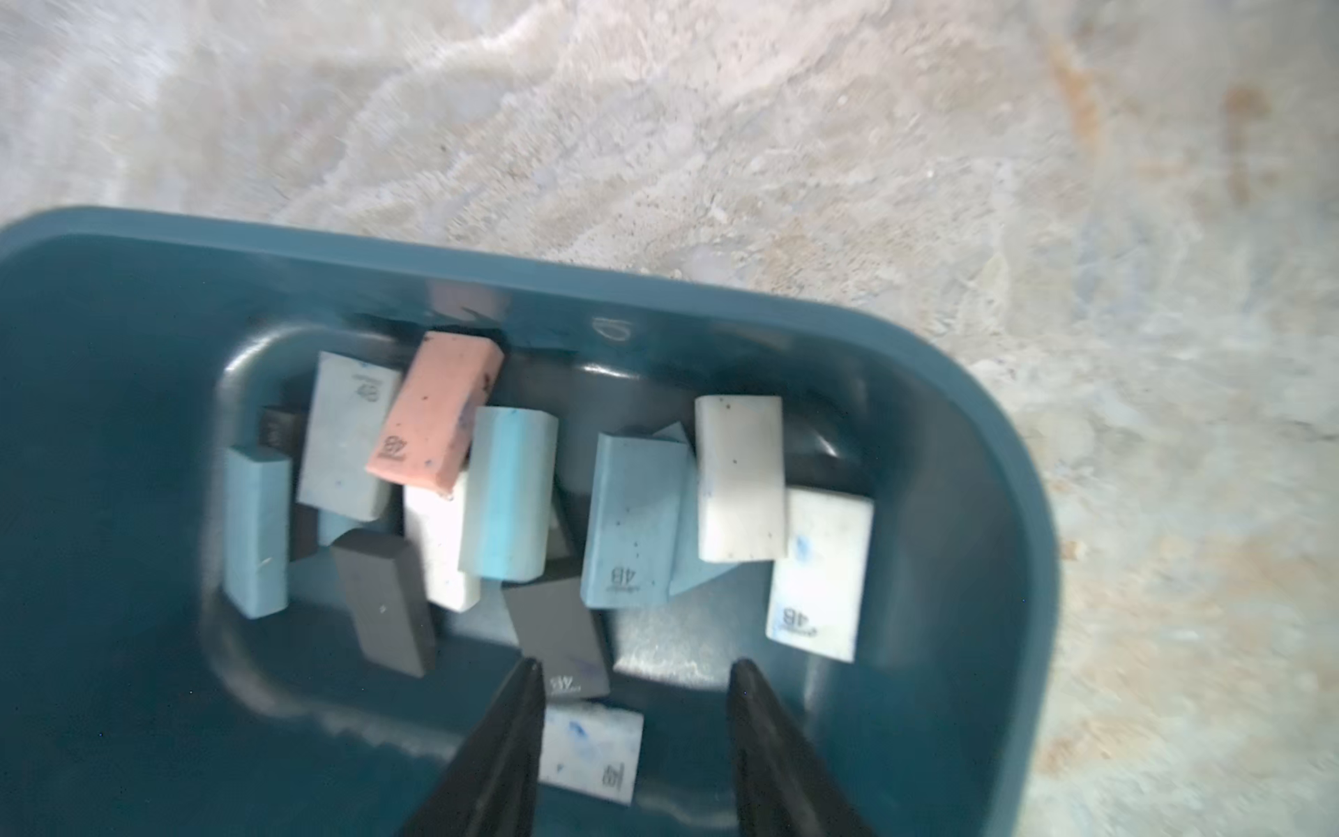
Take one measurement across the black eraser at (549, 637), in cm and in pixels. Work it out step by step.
True size: about 2.5 cm
Opposite edges: (519, 647), (598, 623)
Size in the image = sqrt((598 - 519)^2 + (647 - 623)^2) = 83 px
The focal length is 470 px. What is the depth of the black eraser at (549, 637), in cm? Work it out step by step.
Depth = focal length * true size / size in the image = 470 * 2.5 / 83 = 14.2 cm
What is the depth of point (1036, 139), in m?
0.14
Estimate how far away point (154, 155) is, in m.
0.17
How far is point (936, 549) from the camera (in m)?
0.11
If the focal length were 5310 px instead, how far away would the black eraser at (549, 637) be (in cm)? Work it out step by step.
Depth = focal length * true size / size in the image = 5310 * 2.5 / 83 = 159.9 cm
